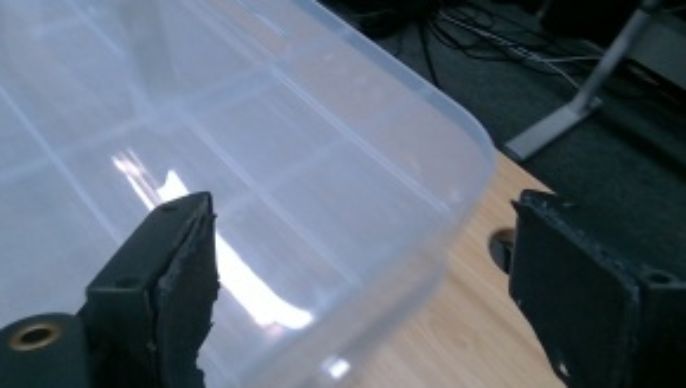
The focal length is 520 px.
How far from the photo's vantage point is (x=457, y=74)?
168.3 centimetres

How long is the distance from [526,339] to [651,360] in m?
0.298

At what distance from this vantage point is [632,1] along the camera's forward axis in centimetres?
175.9

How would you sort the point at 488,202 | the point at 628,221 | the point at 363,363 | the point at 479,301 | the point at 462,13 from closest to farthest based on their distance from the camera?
the point at 363,363 < the point at 479,301 < the point at 488,202 < the point at 628,221 < the point at 462,13

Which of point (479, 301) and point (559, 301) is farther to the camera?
point (479, 301)

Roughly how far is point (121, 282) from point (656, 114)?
2018 millimetres

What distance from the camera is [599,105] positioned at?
1.691 meters

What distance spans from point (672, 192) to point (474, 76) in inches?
26.36

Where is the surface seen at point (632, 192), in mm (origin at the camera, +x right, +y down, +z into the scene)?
(816, -4, 1481)

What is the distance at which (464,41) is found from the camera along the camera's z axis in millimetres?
1818

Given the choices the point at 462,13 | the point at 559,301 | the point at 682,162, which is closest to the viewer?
the point at 559,301

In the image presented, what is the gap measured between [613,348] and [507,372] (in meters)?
0.280

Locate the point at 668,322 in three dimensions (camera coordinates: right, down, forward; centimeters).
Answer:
(4.1, 1.6, 6.7)

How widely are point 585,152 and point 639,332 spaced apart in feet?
5.393

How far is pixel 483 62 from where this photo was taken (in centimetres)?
175.7

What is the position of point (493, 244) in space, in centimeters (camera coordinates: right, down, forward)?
(11.1, 3.8, 38.8)

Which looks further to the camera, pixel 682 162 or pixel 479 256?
pixel 682 162

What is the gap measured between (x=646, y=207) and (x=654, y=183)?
0.374ft

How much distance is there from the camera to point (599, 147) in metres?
1.587

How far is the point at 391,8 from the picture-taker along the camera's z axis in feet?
5.393

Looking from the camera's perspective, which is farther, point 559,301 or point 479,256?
point 479,256

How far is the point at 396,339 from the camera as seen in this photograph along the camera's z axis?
326 mm

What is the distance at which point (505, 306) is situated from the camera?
1.176 feet
